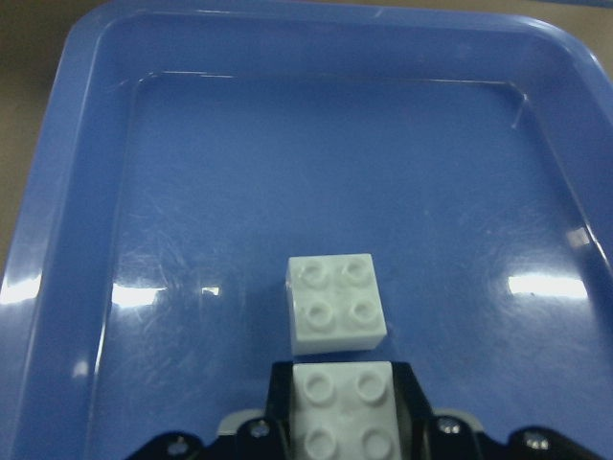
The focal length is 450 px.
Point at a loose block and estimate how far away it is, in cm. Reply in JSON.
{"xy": [336, 302], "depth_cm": 16.1}
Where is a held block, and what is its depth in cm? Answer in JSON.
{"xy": [342, 413], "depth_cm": 14.3}
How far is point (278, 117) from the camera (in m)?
0.229
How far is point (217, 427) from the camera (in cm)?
15.2
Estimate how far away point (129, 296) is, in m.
0.172
